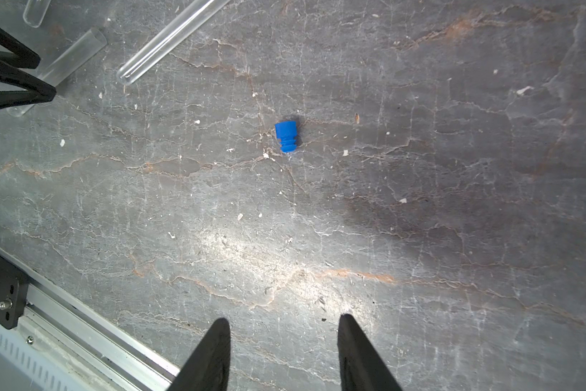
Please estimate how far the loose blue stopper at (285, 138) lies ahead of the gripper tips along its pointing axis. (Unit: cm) 12.2 centimeters.
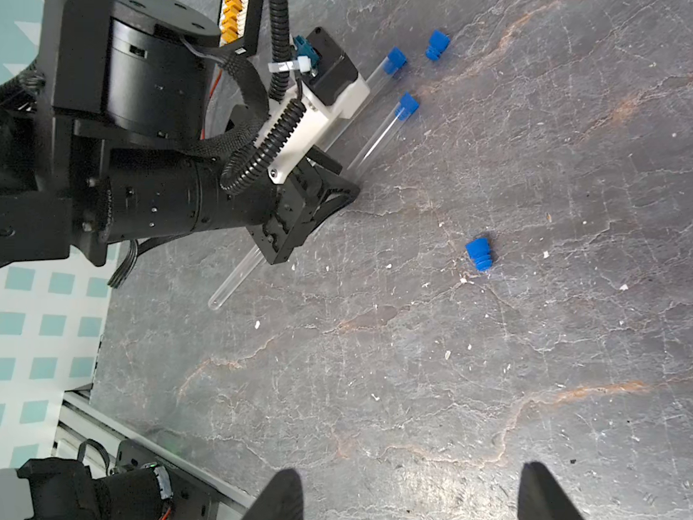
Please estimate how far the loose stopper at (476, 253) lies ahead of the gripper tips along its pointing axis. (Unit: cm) 22.2 centimeters.
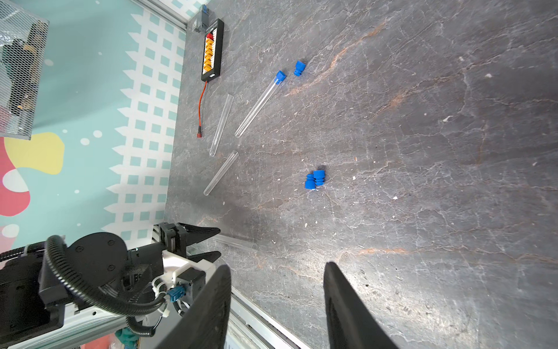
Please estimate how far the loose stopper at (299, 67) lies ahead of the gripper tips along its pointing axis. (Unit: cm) 31.2 centimeters.
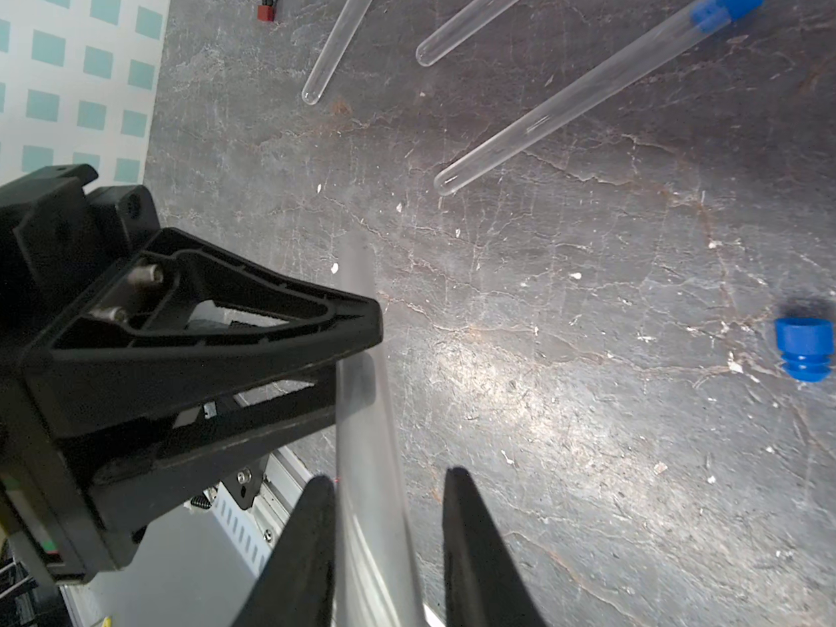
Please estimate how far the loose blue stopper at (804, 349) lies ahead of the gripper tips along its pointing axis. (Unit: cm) 7.1 centimeters.
